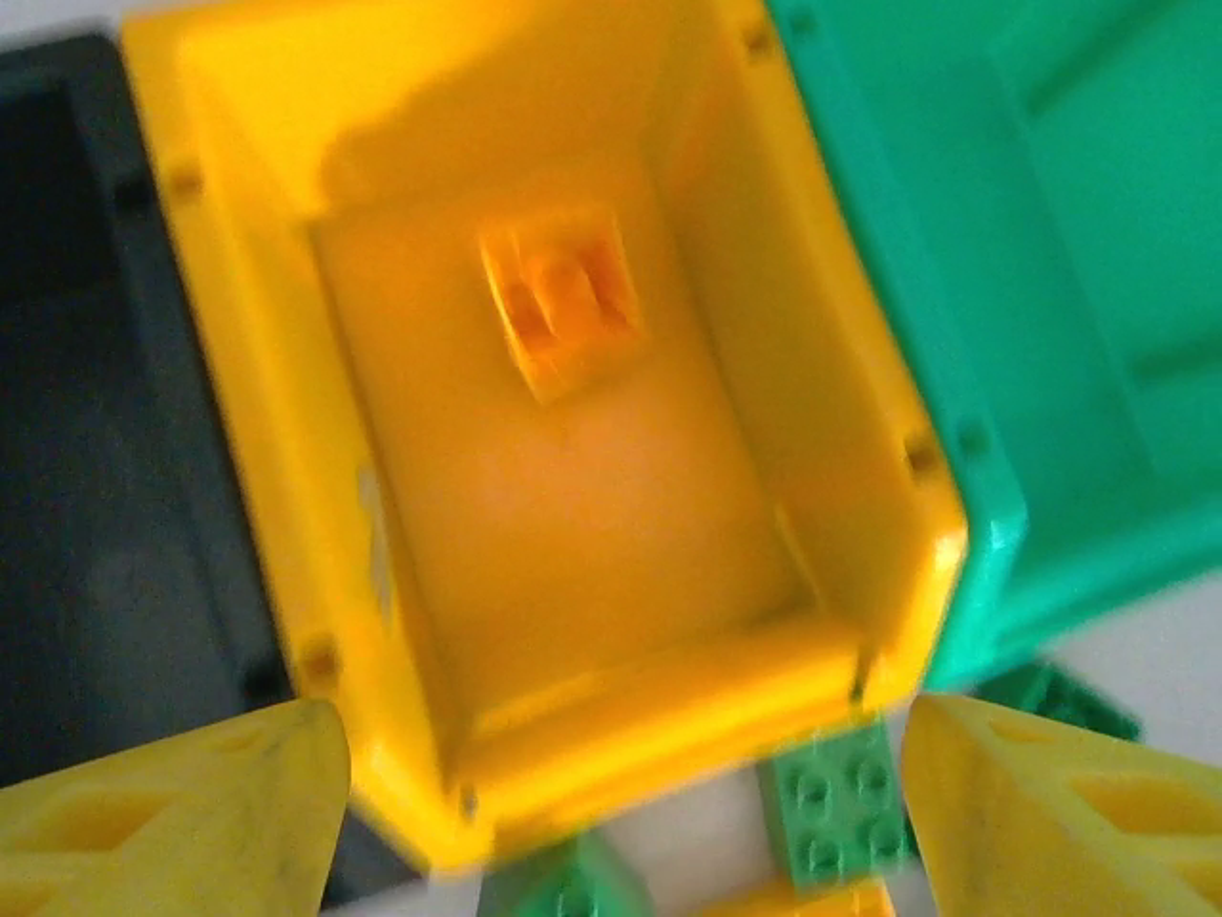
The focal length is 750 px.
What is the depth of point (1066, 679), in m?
0.197
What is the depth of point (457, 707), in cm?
19.3
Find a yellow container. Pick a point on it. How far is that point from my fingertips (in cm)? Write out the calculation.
Where the fingertips would meet: at (624, 737), depth ≈ 9.4 cm
Yellow container: at (604, 501), depth ≈ 20.7 cm
Forward = object depth − fingertip depth = 20.7 − 9.4 = 11.3 cm
Right of the fingertips ≈ -0.4 cm
Down from the fingertips ≈ -2.3 cm
Distance = √(forward² + right² + down²) = √(11.3² + (-0.4)² + (-2.3)²) = 11.5 cm
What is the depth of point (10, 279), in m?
0.186
